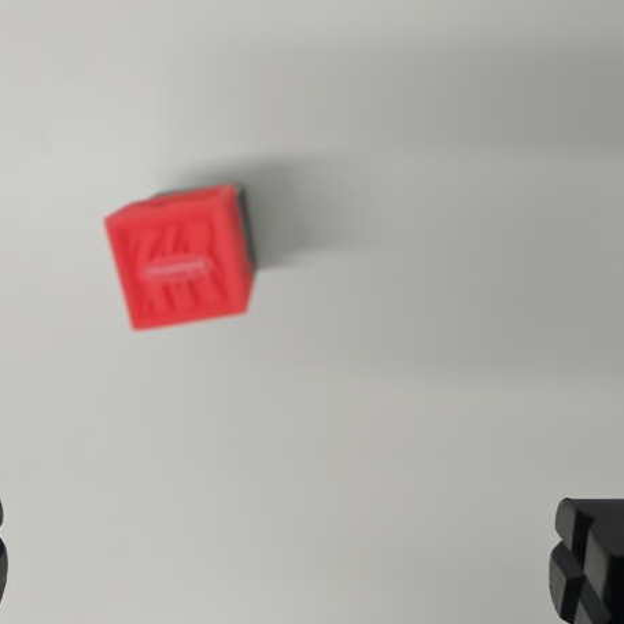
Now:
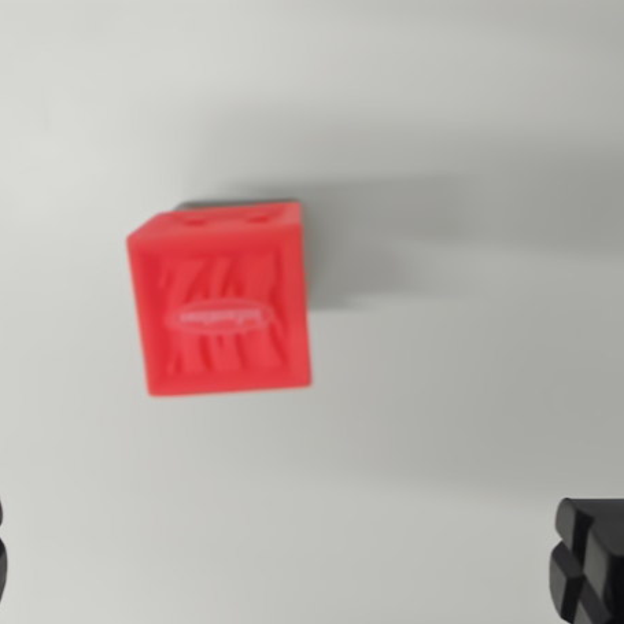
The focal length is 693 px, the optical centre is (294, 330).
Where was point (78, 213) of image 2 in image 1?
[75, 211]
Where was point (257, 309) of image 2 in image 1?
[200, 260]
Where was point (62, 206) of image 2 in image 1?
[62, 207]
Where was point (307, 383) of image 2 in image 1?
[244, 310]
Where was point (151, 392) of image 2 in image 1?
[134, 327]
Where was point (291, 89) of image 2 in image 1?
[226, 98]
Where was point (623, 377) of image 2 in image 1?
[515, 297]
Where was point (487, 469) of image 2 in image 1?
[418, 382]
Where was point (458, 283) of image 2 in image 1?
[375, 235]
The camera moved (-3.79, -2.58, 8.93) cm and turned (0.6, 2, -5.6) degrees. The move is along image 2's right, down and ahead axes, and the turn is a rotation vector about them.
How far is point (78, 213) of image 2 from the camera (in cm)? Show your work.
Same point in image 1: (75, 211)
Lens distortion: small
Corrected for the turn = (75, 211) rotated by (-0.6, -2, 5.6) degrees = (61, 195)
Disparity in y = 195 − 213 = -18 px
Pixels from centre = 195 − 330 = -135 px
Depth = (focal length × move down − pixels from centre × move ahead) / disparity = (693 × (-2.58) − (-135) × 8.93) / (-18) = (-1787.94 − (-1205.55)) / (-18) = -582.39 / (-18) = 32.4 cm
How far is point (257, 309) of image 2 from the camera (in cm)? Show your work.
Same point in image 1: (200, 260)
Lens distortion: small
Corrected for the turn = (200, 260) rotated by (-0.6, -2, 5.6) degrees = (182, 257)
Disparity in x = 182 − 257 = -75 px
Pixels from centre = 182 − 294 = -112 px
Depth = (focal length × move right − pixels from centre × move ahead) / disparity = (693 × (-3.79) − (-112) × 8.93) / (-75) = (-2626.47 − (-1000.16)) / (-75) = -1626.31 / (-75) = 21.7 cm
